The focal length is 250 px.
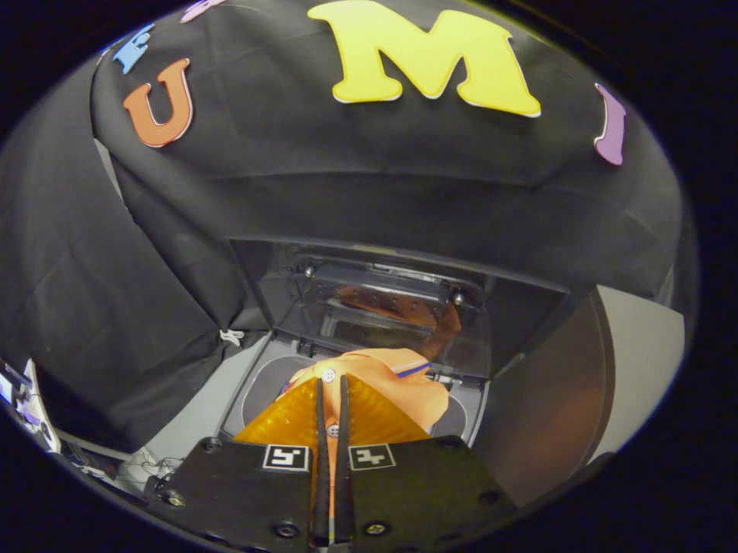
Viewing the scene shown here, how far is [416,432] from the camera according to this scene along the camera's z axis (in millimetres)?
80

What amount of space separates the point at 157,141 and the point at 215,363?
130.4cm

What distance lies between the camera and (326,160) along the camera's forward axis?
45.8 cm

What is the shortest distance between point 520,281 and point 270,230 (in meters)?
0.65

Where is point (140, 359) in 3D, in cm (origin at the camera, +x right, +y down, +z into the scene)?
(-106.4, 46.4, 71.7)

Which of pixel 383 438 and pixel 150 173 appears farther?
pixel 150 173

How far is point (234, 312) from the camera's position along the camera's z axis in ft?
3.69

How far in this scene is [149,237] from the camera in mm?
665

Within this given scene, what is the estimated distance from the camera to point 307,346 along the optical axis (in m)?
0.37

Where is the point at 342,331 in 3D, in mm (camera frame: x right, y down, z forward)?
(-34, 83, 319)

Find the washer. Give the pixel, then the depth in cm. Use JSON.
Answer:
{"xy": [267, 381], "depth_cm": 34.5}

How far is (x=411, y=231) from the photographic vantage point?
0.57m

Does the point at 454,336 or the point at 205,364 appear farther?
the point at 205,364

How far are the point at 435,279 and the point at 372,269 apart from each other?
0.06 m

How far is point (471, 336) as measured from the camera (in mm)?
252

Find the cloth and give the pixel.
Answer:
(400, 377)

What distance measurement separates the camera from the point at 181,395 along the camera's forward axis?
0.94 meters

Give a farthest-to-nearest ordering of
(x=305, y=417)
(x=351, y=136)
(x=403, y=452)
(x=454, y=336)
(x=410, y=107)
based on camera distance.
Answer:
1. (x=351, y=136)
2. (x=410, y=107)
3. (x=454, y=336)
4. (x=305, y=417)
5. (x=403, y=452)

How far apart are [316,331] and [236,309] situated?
990 millimetres
